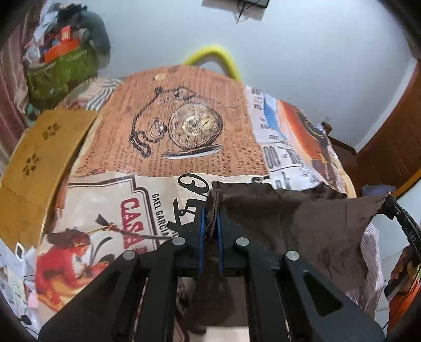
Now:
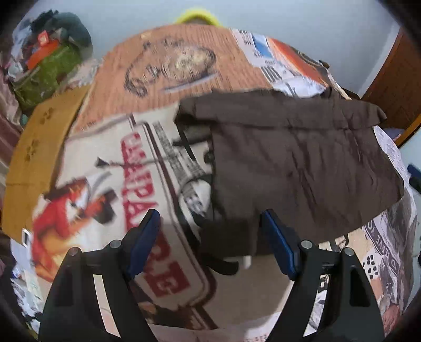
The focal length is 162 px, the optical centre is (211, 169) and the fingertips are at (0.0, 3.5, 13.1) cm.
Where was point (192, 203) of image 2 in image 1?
[181, 291]
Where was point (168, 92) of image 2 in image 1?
[170, 158]
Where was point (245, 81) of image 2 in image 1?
[244, 163]
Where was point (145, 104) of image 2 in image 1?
[147, 168]
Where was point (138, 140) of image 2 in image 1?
[137, 208]
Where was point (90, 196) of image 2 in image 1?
[93, 255]
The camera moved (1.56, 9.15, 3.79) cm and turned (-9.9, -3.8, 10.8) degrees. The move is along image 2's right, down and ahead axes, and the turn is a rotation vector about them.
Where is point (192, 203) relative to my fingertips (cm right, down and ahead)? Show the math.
In image 1: (181, 291)
Lens distortion: too large to triangulate
Depth ≈ 13.6 cm
Right of the camera = (x − centre x) × depth ÷ focal length = (192 − 211) × 13.6 ÷ 162 = -1.6 cm
Down from the camera = (y − centre y) × depth ÷ focal length = (203 − 169) × 13.6 ÷ 162 = 2.9 cm
From the fingertips = (right, down, depth) − fingertips = (-1.6, 2.9, 13.6) − (0.0, 3.5, 13.1) = (-1.6, -0.6, 0.5) cm
Would closing now pinch that exact spot? maybe
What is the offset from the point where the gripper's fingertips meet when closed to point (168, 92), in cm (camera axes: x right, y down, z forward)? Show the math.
In image 1: (170, 158)
Lens distortion: too large to triangulate
Depth ≈ 29.5 cm
Right of the camera ≈ -8.9 cm
Down from the camera ≈ -15.6 cm
From the fingertips = (right, down, depth) − fingertips = (-8.9, -15.6, 29.5) − (0.0, 3.5, 13.1) = (-8.9, -19.1, 16.4) cm
Would closing now pinch that exact spot? no
